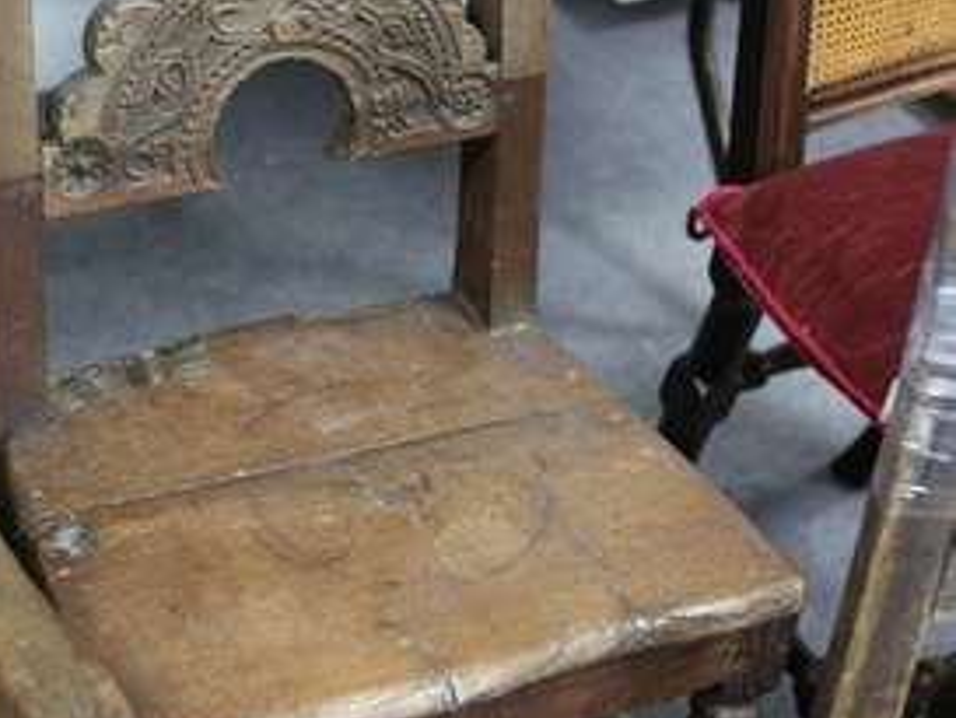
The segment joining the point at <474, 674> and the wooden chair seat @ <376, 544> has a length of 0.15 m.
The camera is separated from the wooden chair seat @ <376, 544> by 2.48 m.
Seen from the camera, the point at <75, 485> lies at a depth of 2.52 m.
